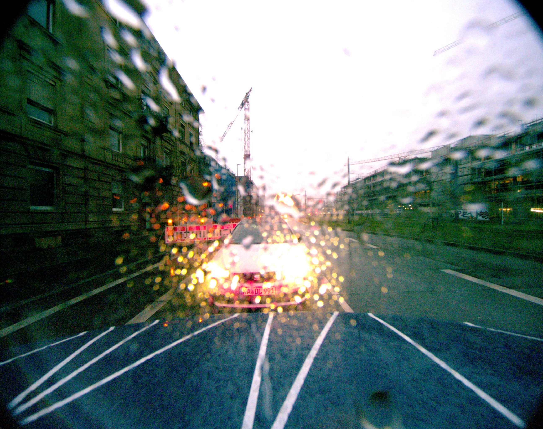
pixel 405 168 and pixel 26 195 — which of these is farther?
pixel 405 168

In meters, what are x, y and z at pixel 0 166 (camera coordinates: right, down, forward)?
(-9.44, -1.72, 6.61)

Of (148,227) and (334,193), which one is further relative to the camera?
(334,193)

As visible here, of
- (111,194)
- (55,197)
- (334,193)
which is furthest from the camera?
(334,193)

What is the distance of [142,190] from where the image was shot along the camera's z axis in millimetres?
14831

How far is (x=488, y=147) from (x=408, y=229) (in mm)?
44007

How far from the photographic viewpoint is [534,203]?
37.6 meters

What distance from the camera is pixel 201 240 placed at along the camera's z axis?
36.0ft

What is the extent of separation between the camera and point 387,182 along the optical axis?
3143 inches

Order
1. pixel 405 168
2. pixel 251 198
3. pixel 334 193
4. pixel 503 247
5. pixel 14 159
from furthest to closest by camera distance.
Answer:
pixel 405 168
pixel 251 198
pixel 334 193
pixel 503 247
pixel 14 159

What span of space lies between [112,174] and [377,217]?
55.9 m

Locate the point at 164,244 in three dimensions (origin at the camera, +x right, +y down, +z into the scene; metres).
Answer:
(-5.76, 1.51, 10.17)

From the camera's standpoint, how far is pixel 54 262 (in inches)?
254

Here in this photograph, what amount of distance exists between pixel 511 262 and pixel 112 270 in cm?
1224

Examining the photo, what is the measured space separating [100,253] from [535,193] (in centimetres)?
6048

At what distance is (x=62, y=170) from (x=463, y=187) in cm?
6559

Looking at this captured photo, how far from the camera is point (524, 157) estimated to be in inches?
1453

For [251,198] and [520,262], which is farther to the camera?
[251,198]

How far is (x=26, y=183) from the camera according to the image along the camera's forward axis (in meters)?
7.34

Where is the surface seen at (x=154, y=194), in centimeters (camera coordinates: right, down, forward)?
(-939, -179, 1521)

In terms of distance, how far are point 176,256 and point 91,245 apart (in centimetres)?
408

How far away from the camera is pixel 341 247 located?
8.90 meters

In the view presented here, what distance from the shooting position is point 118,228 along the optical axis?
11.5 metres
